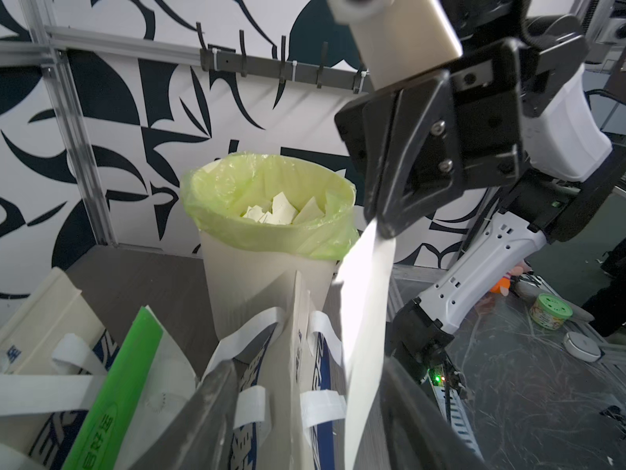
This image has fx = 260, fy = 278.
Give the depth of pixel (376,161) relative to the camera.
Its depth is about 12.8 cm.
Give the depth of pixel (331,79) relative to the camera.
Its depth is about 53.0 cm.
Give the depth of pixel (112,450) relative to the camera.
Its depth is about 17.4 cm.
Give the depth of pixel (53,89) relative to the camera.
Its depth is about 52.4 cm.
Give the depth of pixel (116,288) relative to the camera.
Its depth is about 57.8 cm.
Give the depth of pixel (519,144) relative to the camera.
Its depth is about 14.6 cm.
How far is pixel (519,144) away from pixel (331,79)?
That's roughly 46.5 cm.
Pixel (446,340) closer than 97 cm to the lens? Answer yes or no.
yes
